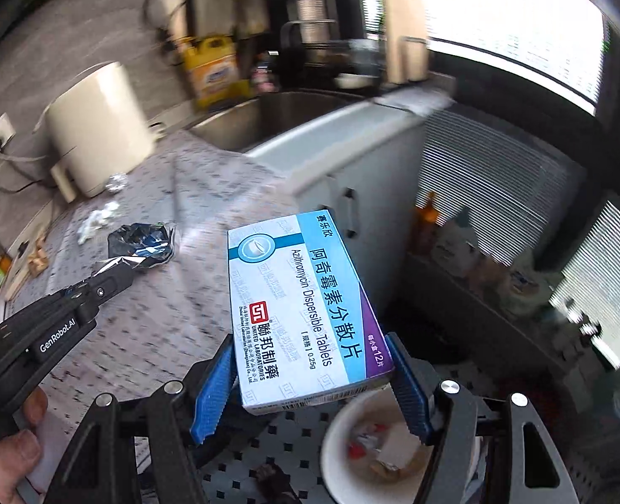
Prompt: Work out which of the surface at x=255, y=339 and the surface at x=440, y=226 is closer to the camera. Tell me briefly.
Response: The nearer one is the surface at x=255, y=339.

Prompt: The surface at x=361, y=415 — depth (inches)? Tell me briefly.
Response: Close to 17.0 inches.

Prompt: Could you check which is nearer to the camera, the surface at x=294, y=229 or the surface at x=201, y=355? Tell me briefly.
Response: The surface at x=294, y=229 is nearer the lens.

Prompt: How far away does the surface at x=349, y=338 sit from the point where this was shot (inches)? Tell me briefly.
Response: Roughly 4.0 inches from the viewpoint.

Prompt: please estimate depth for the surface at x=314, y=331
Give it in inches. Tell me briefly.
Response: Roughly 4.1 inches from the viewpoint.

